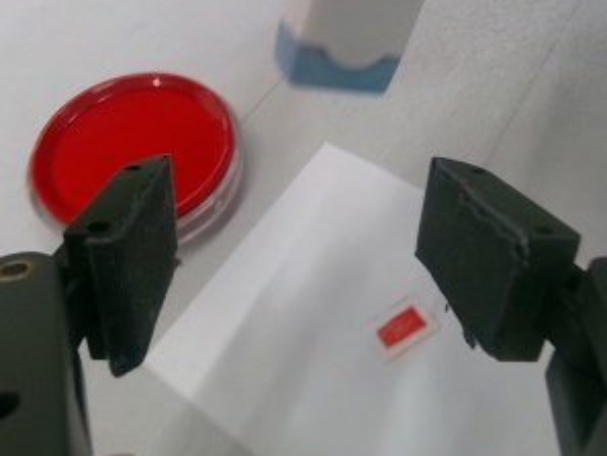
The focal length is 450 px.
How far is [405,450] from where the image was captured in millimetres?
121

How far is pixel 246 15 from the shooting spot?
0.730ft

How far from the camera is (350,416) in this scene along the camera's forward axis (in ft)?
0.412

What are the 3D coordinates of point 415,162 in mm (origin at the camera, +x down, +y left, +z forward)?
(-25, -42, 173)

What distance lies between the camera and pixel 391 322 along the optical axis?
5.51 inches

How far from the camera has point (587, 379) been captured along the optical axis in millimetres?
67

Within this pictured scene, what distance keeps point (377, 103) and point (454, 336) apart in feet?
0.330

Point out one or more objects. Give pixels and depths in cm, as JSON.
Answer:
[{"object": "white paper sheet", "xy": [297, 334], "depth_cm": 13.8}]

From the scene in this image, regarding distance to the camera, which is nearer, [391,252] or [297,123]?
[391,252]

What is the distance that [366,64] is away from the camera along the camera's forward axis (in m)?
0.094

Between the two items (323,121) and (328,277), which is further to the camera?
(323,121)

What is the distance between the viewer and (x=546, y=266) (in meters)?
0.074

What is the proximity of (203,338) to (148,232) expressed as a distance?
64mm

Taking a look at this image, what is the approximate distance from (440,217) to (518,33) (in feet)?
0.517

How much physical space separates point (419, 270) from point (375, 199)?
0.031m

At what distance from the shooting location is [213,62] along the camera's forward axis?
204 mm

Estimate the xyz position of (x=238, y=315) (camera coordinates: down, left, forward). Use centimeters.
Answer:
(2.8, 2.1, 14.1)
